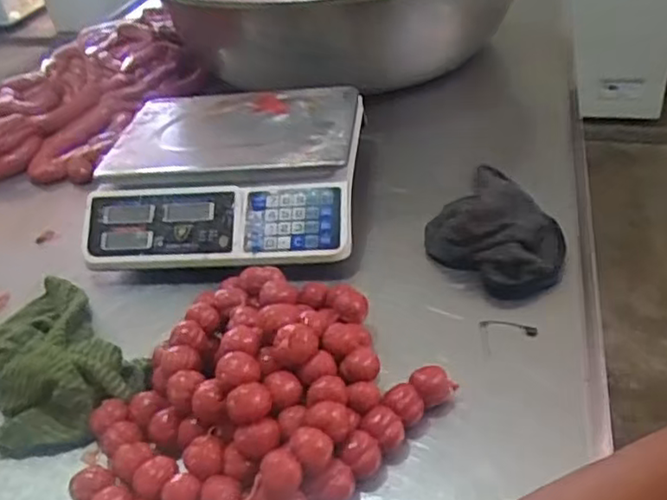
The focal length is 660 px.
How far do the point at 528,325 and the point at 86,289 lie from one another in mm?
515

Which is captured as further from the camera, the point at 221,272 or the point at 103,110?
the point at 103,110

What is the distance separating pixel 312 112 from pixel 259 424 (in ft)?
1.57

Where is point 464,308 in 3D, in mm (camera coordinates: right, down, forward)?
(142, 63, 704)

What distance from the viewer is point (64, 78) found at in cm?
115.2

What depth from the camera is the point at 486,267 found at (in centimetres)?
72.4

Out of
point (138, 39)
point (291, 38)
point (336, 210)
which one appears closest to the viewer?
point (336, 210)

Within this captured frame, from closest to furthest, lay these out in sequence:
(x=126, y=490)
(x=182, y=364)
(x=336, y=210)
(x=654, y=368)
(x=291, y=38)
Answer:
(x=126, y=490)
(x=182, y=364)
(x=336, y=210)
(x=291, y=38)
(x=654, y=368)

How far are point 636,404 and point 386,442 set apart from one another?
4.006 ft

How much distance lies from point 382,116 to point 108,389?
31.56 inches

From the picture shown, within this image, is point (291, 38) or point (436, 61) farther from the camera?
point (436, 61)

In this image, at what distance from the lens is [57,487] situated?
59.0cm

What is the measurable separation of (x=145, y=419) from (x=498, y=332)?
1.170ft

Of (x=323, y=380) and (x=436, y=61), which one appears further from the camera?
(x=436, y=61)

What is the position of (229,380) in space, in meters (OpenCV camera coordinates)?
(-0.090, 0.113, 0.572)

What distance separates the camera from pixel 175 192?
79.9cm

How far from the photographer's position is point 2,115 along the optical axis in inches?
42.47

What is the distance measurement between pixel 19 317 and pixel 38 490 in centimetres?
22.9

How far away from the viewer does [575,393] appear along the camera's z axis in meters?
0.61

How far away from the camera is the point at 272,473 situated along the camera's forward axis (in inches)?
20.14

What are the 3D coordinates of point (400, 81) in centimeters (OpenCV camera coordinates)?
(13.4, -33.3, 129.3)

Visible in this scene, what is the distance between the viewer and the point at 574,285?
27.67 inches

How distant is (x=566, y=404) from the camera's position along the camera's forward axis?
59.8 centimetres
